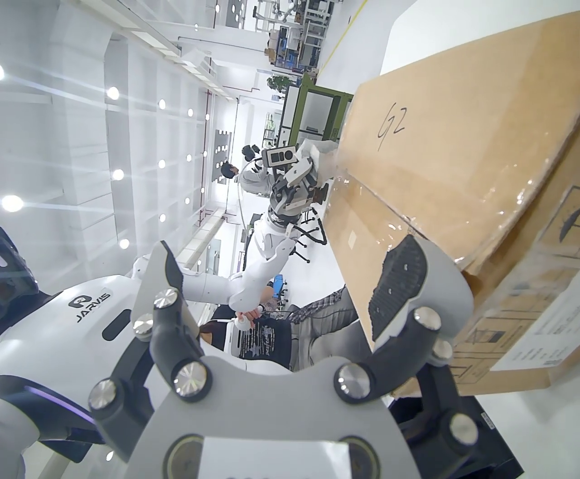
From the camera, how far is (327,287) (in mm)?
2548

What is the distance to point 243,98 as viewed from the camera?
6130 mm

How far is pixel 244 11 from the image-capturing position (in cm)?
465.2

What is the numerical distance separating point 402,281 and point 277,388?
5.6 centimetres

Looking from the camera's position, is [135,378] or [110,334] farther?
[110,334]

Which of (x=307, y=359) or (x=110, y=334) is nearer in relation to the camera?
(x=110, y=334)

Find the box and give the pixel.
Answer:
[452, 149]

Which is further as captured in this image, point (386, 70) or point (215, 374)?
point (386, 70)

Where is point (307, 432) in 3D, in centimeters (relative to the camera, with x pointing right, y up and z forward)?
(0.6, -4.8, 4.9)

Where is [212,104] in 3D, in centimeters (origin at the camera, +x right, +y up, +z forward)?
(-215.6, 386.6, 633.5)

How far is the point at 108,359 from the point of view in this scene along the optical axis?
332 mm

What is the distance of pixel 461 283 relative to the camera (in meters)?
0.069

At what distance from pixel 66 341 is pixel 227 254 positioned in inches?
255.74

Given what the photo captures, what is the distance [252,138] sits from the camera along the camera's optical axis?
6435mm

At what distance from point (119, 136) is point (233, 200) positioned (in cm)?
326.6

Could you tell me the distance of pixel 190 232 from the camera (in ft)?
22.221

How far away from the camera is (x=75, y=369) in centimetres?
29.9

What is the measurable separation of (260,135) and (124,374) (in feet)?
22.799
